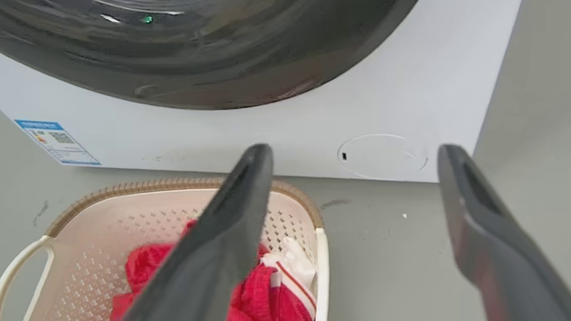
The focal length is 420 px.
The z-distance from the camera to the laundry basket at <79, 257> is fifty-three centimetres.
Measured from the camera, the farther of the surface at <16, 229> and the surface at <470, 117> is the surface at <16, 229>.
The distance between the lens and the surface at <477, 55> is thirty-seven centimetres.
The distance of the surface at <470, 117> from the laundry basket at <79, 257> is about forty-eight centimetres.
The surface at <174, 147> and the surface at <278, 57> sit about thirty centimetres from each other.
